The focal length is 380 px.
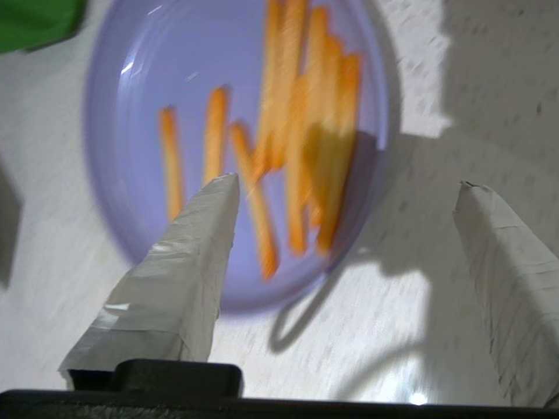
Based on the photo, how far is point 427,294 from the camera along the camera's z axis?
0.179 m

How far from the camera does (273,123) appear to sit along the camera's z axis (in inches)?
8.09

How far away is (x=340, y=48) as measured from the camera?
0.594 ft

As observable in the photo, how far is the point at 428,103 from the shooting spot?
6.56 inches

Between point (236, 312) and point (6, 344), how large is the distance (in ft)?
1.022

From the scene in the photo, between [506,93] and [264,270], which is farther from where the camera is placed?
[264,270]

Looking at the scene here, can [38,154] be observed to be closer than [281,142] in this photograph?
No

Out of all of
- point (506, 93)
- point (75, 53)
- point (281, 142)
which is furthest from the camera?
point (75, 53)

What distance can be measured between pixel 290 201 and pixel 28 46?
0.248m

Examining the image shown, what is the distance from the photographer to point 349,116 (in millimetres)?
183

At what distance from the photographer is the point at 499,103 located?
0.503 feet

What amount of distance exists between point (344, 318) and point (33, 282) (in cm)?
29.9

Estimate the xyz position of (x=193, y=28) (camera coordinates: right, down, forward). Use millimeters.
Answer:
(-50, -106, 224)

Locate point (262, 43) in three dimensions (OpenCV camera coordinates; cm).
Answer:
(-0.9, -9.1, 20.6)

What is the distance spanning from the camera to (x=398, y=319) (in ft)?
0.617

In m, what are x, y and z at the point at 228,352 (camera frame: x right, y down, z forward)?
(-0.033, 0.093, 0.246)

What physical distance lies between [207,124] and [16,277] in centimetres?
26.9

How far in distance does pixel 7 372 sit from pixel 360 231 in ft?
1.349

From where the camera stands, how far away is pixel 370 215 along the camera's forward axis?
0.187m

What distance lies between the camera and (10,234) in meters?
0.366

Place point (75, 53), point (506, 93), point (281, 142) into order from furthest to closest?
point (75, 53)
point (281, 142)
point (506, 93)

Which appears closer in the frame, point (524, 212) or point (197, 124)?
point (524, 212)

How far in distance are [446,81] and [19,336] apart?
1.409 feet
